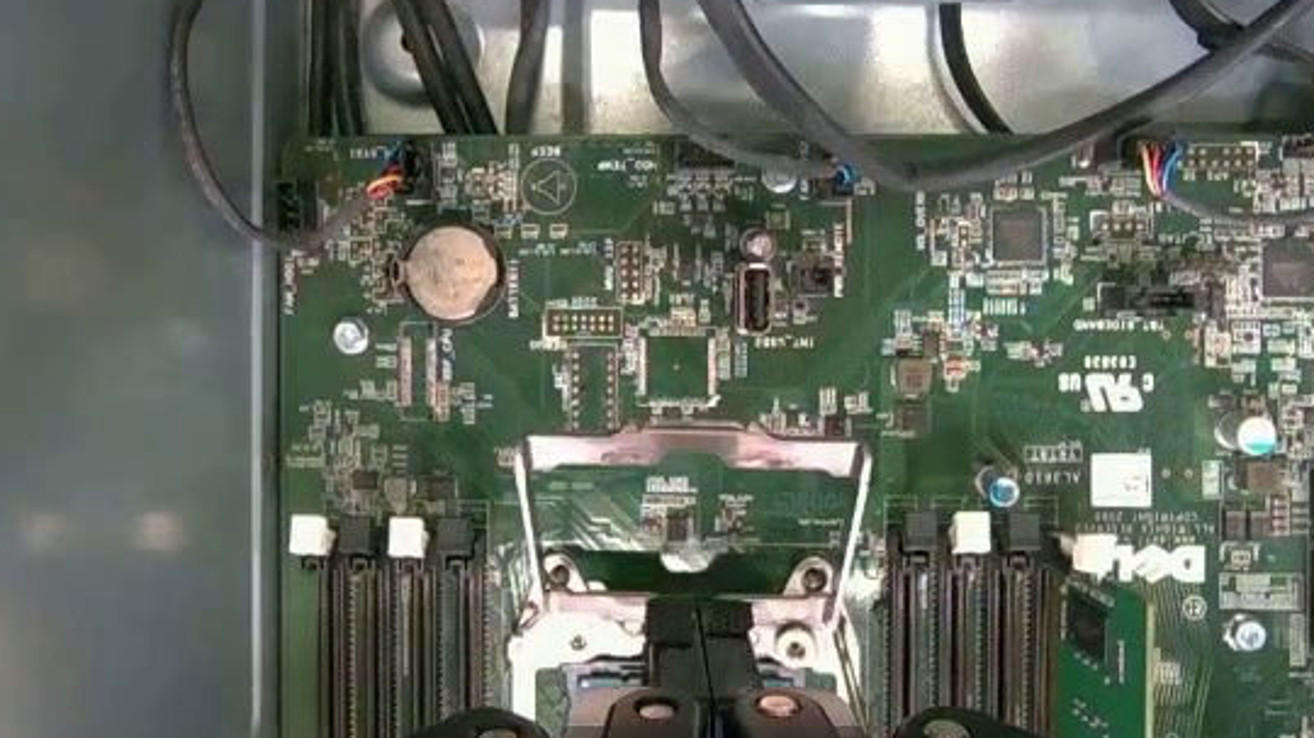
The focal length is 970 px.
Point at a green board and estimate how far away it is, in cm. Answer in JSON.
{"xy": [1047, 330], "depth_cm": 20.8}
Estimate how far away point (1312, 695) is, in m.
0.205
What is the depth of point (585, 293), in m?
0.212
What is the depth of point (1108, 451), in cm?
20.8
